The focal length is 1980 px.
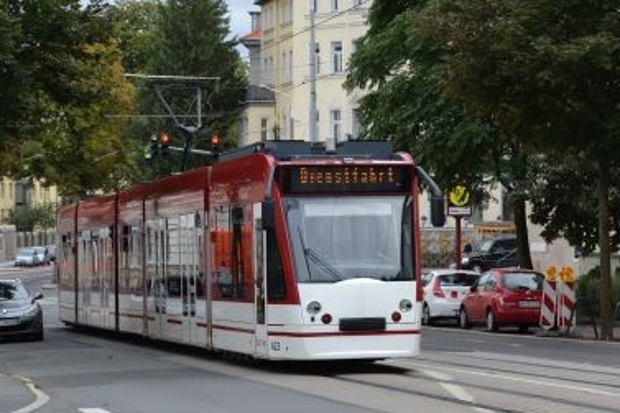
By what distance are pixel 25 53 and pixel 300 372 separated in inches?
269

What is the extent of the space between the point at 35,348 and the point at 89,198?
6.22 m

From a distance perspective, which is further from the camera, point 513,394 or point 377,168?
point 377,168

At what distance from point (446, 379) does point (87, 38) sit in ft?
29.5

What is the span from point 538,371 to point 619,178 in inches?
864

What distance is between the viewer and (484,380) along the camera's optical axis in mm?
24748

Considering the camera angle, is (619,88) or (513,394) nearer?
(513,394)

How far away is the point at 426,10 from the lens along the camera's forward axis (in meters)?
41.2

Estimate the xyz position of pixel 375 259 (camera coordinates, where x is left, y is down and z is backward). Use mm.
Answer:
(-877, 702, -26355)

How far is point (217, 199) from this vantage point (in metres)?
29.6

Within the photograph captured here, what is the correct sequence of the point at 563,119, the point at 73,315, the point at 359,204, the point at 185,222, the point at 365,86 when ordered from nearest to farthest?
the point at 359,204, the point at 185,222, the point at 563,119, the point at 73,315, the point at 365,86

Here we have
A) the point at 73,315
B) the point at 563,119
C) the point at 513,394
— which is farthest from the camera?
the point at 73,315

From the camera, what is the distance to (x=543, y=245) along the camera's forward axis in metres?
70.7

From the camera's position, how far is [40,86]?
1230 inches

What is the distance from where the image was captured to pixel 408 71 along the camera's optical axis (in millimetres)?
54856

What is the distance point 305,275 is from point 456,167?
26644mm

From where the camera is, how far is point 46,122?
114 ft

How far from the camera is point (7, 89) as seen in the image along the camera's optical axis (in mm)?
30153

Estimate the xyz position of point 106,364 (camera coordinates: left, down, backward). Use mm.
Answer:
(3241, 2515, -31746)

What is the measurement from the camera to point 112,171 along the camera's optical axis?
73.6 metres

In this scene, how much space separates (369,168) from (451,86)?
13650mm

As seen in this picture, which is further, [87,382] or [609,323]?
[609,323]

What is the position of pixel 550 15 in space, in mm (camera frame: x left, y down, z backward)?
(-4711, -3749, -38635)
